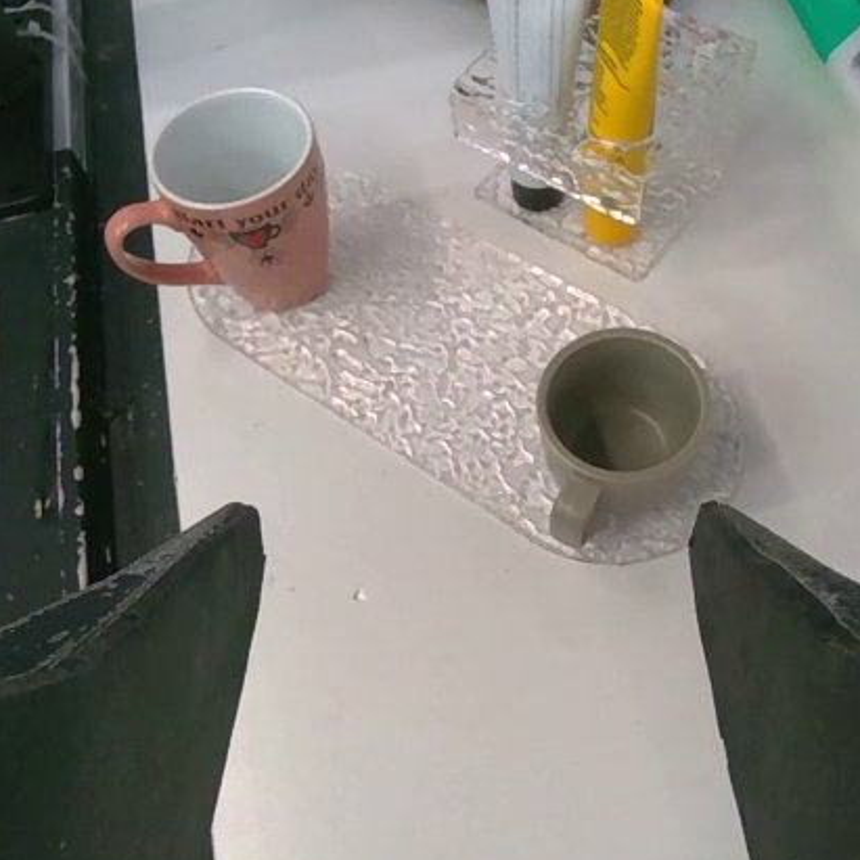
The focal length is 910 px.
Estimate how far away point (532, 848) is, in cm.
32.4
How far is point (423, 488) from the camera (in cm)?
39.4
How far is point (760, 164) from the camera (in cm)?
47.4
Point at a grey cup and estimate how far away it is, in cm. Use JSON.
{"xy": [624, 409], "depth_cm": 38.6}
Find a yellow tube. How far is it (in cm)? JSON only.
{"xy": [630, 32], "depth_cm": 34.0}
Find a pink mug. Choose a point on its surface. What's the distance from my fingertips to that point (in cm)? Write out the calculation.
Where the fingertips would meet: pixel (476, 521), depth ≈ 14.9 cm
Pink mug: pixel (235, 151), depth ≈ 39.5 cm
Ahead = object depth − fingertip depth = 39.5 − 14.9 = 24.6 cm
Right of the fingertips ≈ -10.9 cm
Down from the fingertips ≈ -13.4 cm
Total distance = √(ahead² + right² + down²) = √(24.6² + (-10.9)² + (-13.4)²) = 30.1 cm
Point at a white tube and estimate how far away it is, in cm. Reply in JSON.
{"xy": [536, 74], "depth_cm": 38.1}
